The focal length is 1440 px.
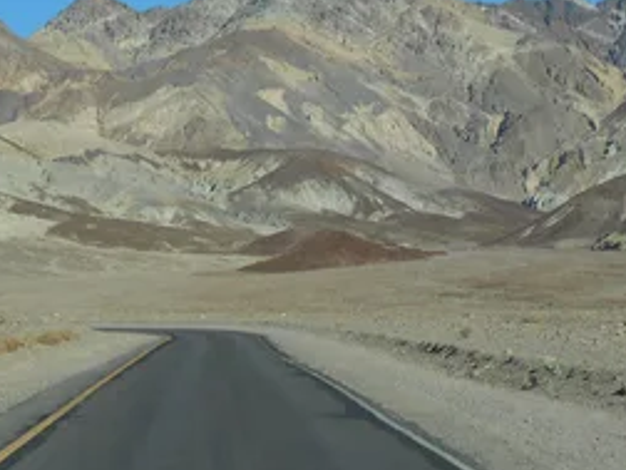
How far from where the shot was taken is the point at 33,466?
16448 millimetres

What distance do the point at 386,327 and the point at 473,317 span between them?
27.8 ft

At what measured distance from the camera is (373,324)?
69663 mm

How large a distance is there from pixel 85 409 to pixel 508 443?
7.99m

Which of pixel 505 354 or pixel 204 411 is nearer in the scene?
pixel 204 411

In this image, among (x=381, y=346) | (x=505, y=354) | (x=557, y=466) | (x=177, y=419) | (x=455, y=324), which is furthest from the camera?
(x=455, y=324)

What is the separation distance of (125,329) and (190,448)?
50.1 meters

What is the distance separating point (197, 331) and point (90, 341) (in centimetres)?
1135

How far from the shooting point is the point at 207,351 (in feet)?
145

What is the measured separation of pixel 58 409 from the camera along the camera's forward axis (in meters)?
24.1

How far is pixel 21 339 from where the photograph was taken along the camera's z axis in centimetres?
5063

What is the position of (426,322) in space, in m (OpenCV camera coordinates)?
(5.25, 4.06, 69.25)

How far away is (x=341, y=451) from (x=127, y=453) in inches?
103

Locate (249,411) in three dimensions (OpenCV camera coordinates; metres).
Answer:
(-1.04, 2.86, 23.76)

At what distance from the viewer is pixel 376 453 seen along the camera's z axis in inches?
703

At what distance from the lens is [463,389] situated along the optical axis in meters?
29.9

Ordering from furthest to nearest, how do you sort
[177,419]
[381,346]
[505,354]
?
1. [381,346]
2. [505,354]
3. [177,419]

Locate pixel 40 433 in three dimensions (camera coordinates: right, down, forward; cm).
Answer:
(-377, 276, 1999)

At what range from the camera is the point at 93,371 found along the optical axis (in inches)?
1375

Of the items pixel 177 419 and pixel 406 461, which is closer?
pixel 406 461

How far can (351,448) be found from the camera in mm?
18385

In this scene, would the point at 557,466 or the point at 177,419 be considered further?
the point at 177,419

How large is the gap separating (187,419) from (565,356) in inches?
693
